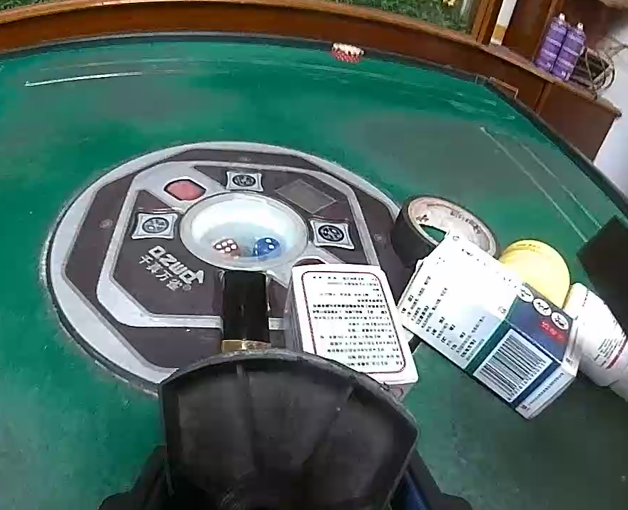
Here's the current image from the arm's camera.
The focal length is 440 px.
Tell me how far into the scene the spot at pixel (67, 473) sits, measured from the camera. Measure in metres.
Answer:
0.109 metres
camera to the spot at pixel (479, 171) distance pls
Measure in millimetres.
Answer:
341 millimetres
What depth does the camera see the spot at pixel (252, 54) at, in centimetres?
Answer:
47.3 centimetres
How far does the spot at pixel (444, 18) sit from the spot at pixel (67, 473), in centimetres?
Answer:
144.6 centimetres
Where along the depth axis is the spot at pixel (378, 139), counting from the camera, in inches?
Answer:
13.3 inches
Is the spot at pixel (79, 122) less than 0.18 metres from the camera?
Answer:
no
